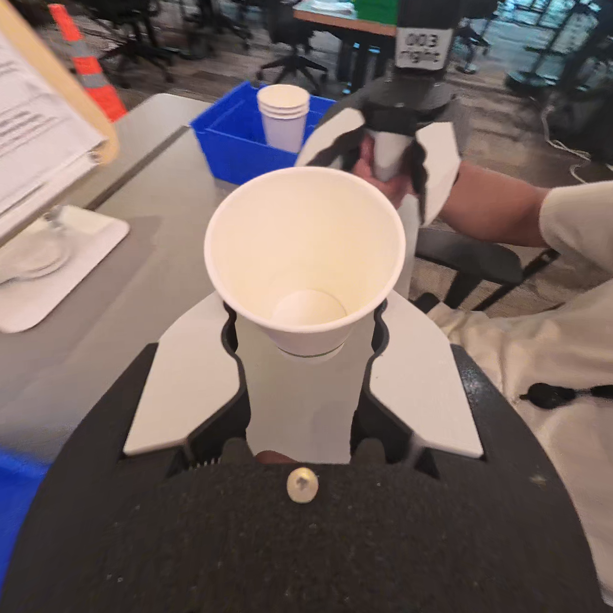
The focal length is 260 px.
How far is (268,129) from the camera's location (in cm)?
48.4

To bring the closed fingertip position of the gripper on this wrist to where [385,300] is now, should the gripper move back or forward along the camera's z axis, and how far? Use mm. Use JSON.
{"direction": "back", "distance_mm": 32}

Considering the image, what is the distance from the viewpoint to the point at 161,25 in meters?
3.10

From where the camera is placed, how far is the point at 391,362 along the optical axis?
0.266ft

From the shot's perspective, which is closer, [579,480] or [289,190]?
[289,190]

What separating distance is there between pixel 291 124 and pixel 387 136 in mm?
307

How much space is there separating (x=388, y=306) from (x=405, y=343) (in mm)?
22

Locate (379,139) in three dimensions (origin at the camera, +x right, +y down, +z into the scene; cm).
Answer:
(6.7, -15.4, 23.7)

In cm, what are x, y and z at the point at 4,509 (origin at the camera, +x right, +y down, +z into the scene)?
(-29.5, 19.9, 25.2)

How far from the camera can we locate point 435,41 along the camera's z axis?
0.19 meters

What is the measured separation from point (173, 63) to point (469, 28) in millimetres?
3481

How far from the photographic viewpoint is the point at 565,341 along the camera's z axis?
1.140ft

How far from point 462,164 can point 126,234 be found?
21.42 inches

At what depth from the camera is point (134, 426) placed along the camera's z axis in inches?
2.48

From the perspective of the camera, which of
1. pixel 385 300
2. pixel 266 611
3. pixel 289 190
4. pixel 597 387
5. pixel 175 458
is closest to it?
pixel 266 611

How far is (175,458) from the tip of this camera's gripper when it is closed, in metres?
0.10

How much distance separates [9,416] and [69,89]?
1.340 feet

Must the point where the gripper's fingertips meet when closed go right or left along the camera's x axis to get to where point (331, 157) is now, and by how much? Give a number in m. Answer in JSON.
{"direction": "right", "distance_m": 0.022}

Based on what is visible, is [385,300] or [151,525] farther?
[385,300]

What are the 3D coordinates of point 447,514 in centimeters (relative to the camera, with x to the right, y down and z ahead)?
(2.5, 3.6, 4.5)

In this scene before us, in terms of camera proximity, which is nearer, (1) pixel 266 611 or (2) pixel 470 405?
(1) pixel 266 611

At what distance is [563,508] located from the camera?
0.05 meters

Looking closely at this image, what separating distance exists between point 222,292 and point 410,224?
1.589 feet

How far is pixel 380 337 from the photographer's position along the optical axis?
0.10m

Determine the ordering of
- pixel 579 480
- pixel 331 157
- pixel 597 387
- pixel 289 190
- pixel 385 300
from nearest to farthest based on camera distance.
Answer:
pixel 385 300 → pixel 289 190 → pixel 331 157 → pixel 579 480 → pixel 597 387

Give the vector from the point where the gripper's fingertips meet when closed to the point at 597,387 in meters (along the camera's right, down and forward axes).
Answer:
(0.341, 0.104, 0.157)

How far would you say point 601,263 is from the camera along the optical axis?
339 mm
